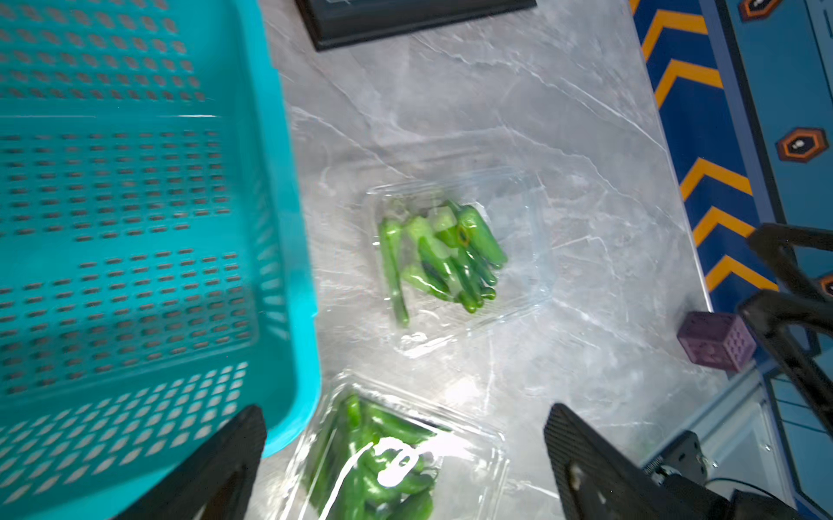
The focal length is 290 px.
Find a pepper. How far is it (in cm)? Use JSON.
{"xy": [388, 228], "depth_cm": 25.3}
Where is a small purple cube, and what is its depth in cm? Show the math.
Location: (716, 338)
Endpoints: (711, 367), (722, 313)
Span in the image = sqrt((722 - 711)**2 + (367 - 313)**2) = 55 px
Actual span ~ 7.6 cm
Depth = focal length * actual span / span in the image = 290 * 7.6 / 55 = 40.1 cm
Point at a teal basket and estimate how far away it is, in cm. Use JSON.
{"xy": [157, 297], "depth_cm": 22.7}
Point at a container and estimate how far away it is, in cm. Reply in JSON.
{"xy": [461, 453], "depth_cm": 30.5}
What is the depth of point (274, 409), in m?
0.174
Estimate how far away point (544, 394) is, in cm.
34.8
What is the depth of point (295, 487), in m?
0.251
